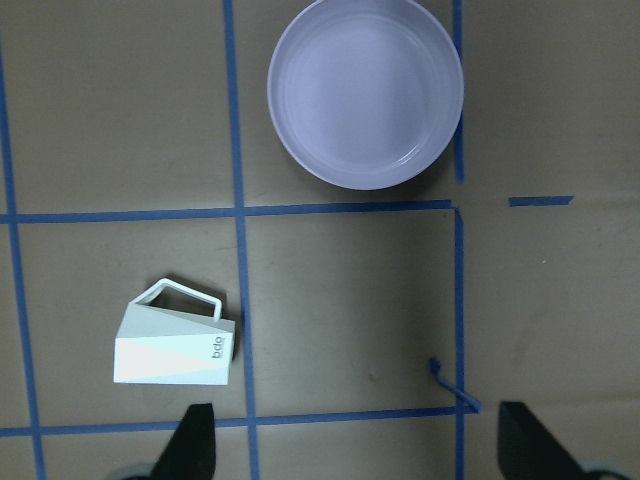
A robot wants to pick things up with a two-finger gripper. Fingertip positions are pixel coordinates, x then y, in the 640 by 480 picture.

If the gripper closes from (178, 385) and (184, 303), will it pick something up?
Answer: Yes

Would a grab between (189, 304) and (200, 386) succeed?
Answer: Yes

